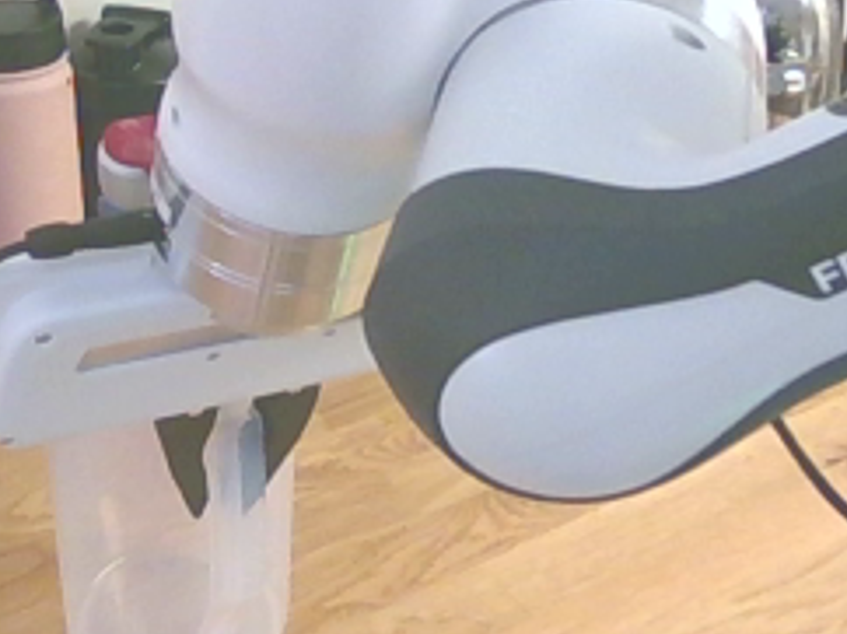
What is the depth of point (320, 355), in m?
0.51
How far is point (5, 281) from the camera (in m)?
0.44
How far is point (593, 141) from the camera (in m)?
0.33
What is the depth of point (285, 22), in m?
0.36
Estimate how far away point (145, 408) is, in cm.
49.5
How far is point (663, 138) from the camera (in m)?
0.33
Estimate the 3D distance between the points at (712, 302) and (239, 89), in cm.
14.9
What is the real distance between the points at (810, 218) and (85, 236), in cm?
24.2
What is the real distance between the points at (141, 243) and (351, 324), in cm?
9.4
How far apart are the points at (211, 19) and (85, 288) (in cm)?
11.6
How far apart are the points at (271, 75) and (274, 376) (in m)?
0.17
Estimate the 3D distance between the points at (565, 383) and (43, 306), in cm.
19.9
